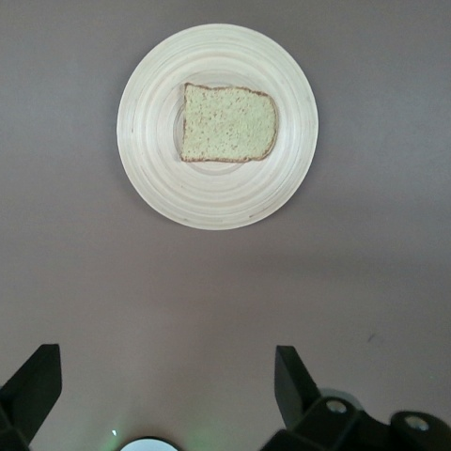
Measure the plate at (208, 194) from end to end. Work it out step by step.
True size ~ 30.1 cm
Edge pixels: (217, 24), (217, 229)
Apparent size = 229 - 24 = 205 px
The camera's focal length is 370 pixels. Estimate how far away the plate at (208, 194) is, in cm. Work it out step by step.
Distance from the camera = focal length * true size / apparent size = 370 * 30.1 / 205 = 54.3 cm
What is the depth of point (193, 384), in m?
0.680
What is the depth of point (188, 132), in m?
0.559
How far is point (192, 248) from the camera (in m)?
0.628
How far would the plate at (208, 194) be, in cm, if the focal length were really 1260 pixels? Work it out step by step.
Distance from the camera = focal length * true size / apparent size = 1260 * 30.1 / 205 = 185.0 cm
